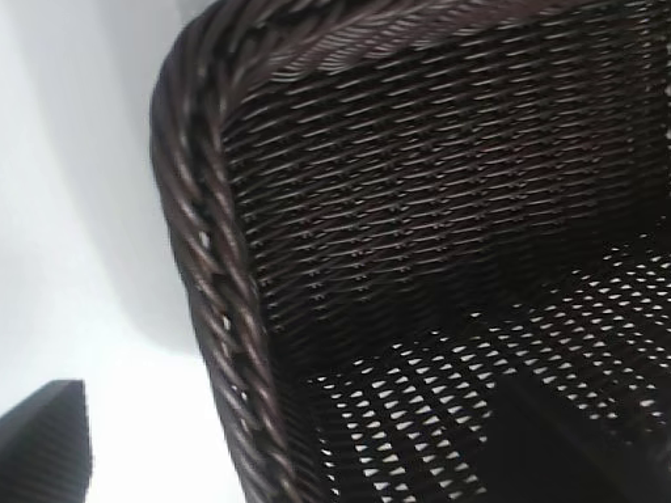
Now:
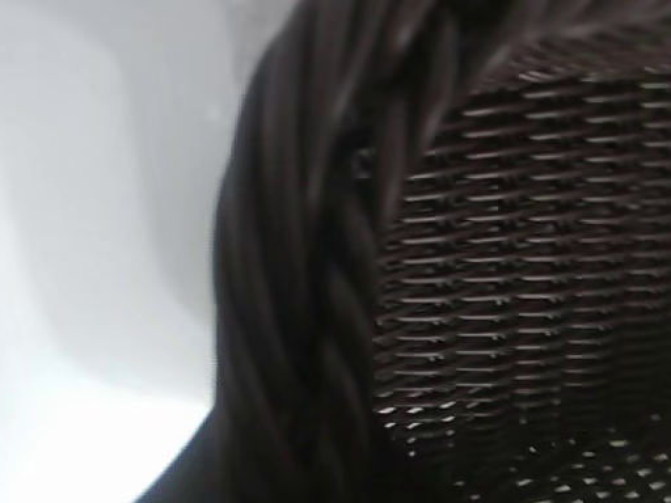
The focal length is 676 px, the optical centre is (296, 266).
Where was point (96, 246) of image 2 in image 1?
[142, 202]
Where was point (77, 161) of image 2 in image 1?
[132, 135]
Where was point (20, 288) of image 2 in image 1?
[84, 232]
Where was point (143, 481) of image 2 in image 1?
[169, 395]
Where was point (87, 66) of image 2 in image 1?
[143, 64]
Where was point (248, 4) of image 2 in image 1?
hidden
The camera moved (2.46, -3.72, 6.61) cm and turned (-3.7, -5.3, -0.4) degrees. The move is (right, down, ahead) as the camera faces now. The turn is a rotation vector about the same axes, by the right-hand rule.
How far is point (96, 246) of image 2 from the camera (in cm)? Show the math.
In image 1: (142, 202)
Lens distortion: small
Without the rotation = (142, 202) rotated by (3.7, 5.3, 0.4) degrees = (206, 158)
Disparity in x = 206 − 96 = 110 px
Pixels from centre = 206 − 296 = -90 px
Depth = (focal length × move right − pixels from centre × move ahead) / disparity = (676 × 2.46 − (-90) × 6.61) / 110 = (1662.96 − (-594.9)) / 110 = 2257.86 / 110 = 20.5 cm
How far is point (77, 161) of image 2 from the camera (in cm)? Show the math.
In image 1: (132, 135)
Lens distortion: small
Without the rotation = (132, 135) rotated by (3.7, 5.3, 0.4) degrees = (196, 91)
Disparity in x = 196 − 77 = 119 px
Pixels from centre = 196 − 296 = -100 px
Depth = (focal length × move right − pixels from centre × move ahead) / disparity = (676 × 2.46 − (-100) × 6.61) / 119 = (1662.96 − (-661)) / 119 = 2323.96 / 119 = 19.5 cm
